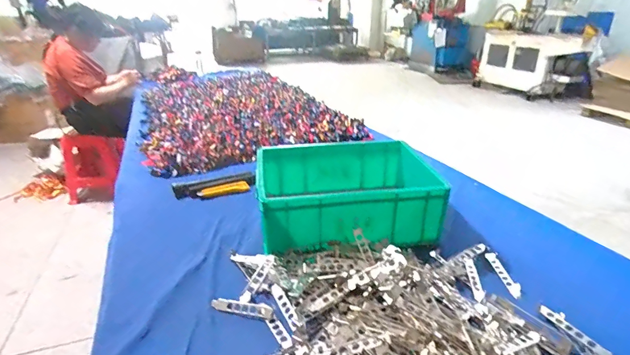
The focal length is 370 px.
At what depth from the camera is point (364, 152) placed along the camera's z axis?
3.483 feet

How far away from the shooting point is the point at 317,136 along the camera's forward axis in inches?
60.11

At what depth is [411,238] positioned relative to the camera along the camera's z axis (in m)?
0.84

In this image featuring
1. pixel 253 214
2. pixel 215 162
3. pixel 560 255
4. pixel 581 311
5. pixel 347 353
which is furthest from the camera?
pixel 215 162

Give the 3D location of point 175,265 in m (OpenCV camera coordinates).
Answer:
(-0.298, 0.188, 0.798)

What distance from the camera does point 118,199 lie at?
107.1cm

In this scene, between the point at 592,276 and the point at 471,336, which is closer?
the point at 471,336

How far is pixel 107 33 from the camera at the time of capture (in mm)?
2463

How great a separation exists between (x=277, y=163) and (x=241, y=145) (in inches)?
16.32

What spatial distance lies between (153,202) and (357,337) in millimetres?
725

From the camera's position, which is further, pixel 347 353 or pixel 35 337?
pixel 35 337

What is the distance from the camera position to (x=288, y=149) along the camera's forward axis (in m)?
1.02

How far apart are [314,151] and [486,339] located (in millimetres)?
630

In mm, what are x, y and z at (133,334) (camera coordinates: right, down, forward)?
(-297, 257, 612)

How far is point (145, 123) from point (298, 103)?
0.78 m

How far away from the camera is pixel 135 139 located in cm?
155.6

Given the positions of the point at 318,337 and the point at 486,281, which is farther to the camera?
the point at 486,281

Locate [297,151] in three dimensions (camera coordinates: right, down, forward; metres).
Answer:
(-0.049, -0.073, 1.024)

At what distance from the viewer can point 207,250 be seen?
83.7cm

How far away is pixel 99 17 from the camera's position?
2354mm

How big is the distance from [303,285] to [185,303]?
0.710 ft

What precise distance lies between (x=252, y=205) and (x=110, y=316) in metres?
0.45

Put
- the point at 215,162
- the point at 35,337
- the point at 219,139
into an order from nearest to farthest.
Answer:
the point at 215,162
the point at 219,139
the point at 35,337
